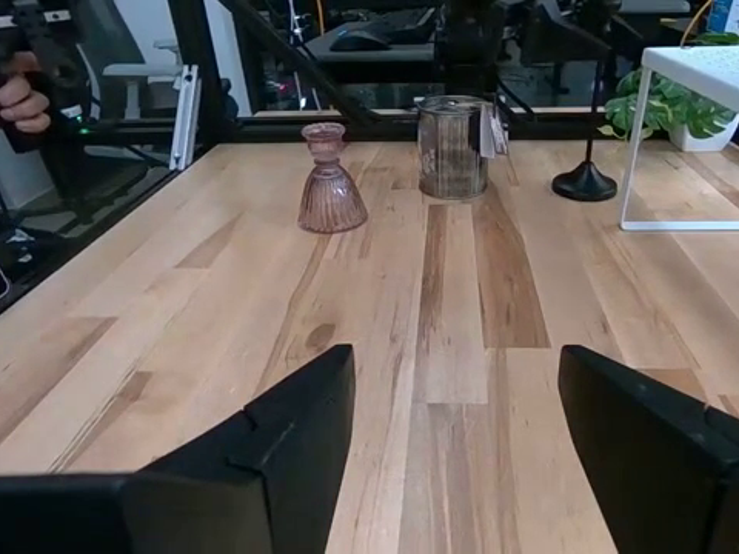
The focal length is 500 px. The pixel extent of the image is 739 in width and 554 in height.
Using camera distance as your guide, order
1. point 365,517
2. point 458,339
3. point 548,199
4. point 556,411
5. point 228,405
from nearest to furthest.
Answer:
point 365,517, point 556,411, point 228,405, point 458,339, point 548,199

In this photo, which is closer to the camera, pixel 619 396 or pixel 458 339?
pixel 619 396

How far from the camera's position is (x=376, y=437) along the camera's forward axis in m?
0.272

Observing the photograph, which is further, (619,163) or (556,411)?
(619,163)

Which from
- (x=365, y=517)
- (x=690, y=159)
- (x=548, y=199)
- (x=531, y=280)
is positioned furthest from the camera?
(x=690, y=159)

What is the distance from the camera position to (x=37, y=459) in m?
0.280

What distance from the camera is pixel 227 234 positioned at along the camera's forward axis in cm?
49.4

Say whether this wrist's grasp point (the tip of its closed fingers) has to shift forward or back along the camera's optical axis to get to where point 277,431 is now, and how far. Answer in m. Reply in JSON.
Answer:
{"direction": "back", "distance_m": 0.040}

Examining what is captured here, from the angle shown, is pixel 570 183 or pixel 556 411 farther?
pixel 570 183

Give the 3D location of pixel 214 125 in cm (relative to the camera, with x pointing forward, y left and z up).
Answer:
(73.3, 21.8, 21.6)

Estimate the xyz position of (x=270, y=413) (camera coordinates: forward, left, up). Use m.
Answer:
(0.073, 0.014, -0.020)

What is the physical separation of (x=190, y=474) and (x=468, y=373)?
0.266 metres

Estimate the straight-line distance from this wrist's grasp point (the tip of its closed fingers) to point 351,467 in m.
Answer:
0.173

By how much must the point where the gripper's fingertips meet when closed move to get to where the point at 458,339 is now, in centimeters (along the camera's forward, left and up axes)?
(22.8, -4.0, -2.3)

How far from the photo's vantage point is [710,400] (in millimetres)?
267

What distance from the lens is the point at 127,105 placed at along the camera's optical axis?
80.2cm

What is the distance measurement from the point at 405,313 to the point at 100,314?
0.753 ft

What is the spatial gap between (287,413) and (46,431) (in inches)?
11.35

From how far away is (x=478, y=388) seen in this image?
11.62 inches

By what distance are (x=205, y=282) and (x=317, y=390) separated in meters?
0.363

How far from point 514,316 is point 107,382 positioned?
0.895ft

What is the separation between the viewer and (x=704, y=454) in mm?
57

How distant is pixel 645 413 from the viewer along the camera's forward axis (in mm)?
69

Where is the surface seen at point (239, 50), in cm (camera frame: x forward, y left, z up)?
(74.6, 18.7, 33.1)

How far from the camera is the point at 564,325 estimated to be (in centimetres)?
33.7

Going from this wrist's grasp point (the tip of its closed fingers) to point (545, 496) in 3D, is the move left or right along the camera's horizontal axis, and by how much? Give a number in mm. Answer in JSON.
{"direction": "right", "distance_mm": 64}

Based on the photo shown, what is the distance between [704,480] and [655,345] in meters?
0.295
